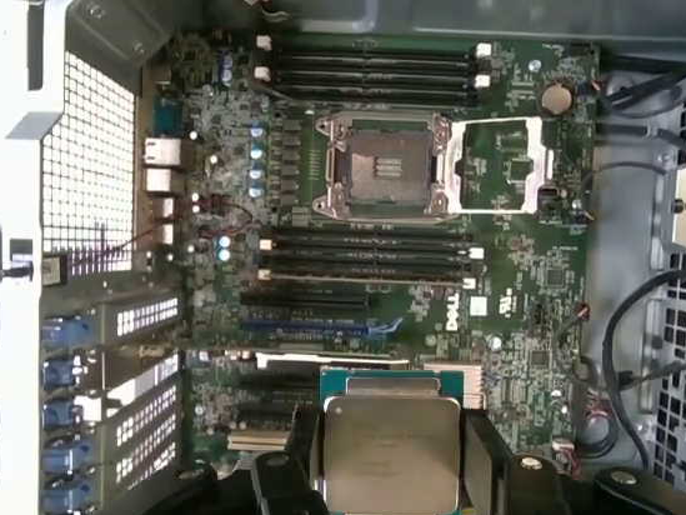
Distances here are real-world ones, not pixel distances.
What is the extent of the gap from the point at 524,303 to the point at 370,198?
13.3 cm

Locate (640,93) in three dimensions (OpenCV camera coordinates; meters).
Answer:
(0.216, -0.119, 0.356)

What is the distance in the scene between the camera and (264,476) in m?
0.105

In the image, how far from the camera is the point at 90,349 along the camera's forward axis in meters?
0.248

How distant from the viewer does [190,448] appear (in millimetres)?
358

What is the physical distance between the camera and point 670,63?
0.356m

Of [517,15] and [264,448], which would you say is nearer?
[517,15]

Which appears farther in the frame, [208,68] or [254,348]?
[208,68]

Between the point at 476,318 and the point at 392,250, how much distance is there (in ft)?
0.255

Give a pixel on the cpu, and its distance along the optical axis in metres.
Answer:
[391, 455], 0.152 metres

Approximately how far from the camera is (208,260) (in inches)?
14.01

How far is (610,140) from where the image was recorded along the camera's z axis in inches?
14.16

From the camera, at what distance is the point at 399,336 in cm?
35.2

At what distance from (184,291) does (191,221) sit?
0.051 metres

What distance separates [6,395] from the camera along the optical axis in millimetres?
208

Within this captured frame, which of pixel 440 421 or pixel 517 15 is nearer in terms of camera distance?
pixel 440 421

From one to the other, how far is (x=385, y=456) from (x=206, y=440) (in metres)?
0.246

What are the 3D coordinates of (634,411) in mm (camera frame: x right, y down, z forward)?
(219, 116, 360)
